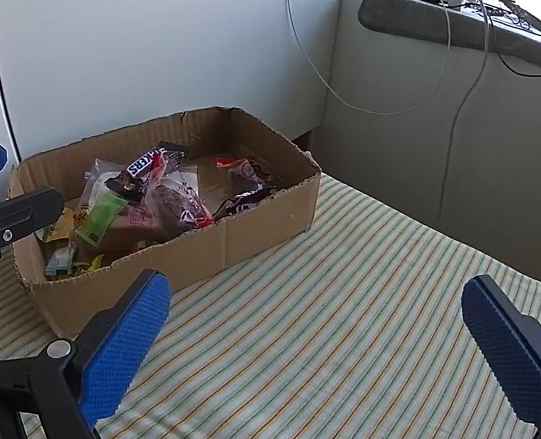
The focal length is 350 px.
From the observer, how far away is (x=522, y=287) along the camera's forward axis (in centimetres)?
27.3

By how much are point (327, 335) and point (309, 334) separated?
0.013 meters

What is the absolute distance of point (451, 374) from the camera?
8.59 inches

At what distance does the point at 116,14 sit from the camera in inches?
12.09

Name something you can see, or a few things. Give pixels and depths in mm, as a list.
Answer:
- striped cloth (340,329): 253 mm

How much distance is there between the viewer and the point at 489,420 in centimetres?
18.5

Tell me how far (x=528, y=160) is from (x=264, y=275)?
524mm

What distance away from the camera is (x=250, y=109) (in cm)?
57.0

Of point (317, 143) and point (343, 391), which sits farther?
point (317, 143)

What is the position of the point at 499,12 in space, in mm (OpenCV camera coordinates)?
(605, -543, 675)

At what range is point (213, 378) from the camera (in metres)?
0.217

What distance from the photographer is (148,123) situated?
34.9 centimetres

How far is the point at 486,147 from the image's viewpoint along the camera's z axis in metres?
0.544

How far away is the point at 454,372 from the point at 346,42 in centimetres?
63.0

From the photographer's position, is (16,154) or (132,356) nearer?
(132,356)

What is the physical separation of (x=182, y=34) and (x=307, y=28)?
276 mm

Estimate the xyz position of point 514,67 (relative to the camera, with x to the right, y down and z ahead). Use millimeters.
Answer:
(403, -245, 444)

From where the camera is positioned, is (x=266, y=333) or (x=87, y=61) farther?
(x=87, y=61)
